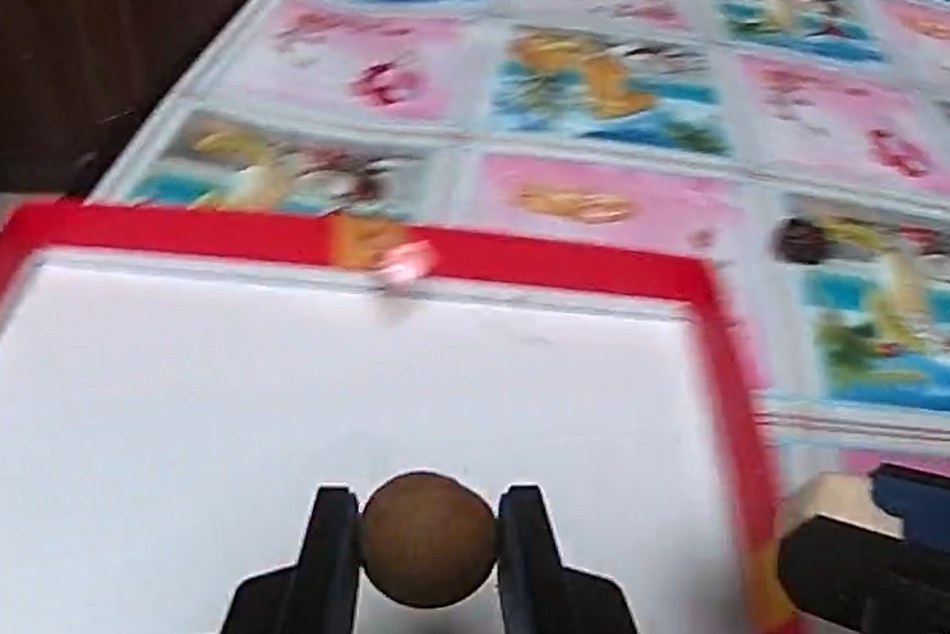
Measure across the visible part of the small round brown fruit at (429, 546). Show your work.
Actual size ≈ 2.1 cm
Edge pixels: (429, 472), (429, 609)
Size in the image = 609 − 472 = 137 px
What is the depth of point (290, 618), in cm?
8.7
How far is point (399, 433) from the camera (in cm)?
24.0
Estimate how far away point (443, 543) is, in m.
0.108
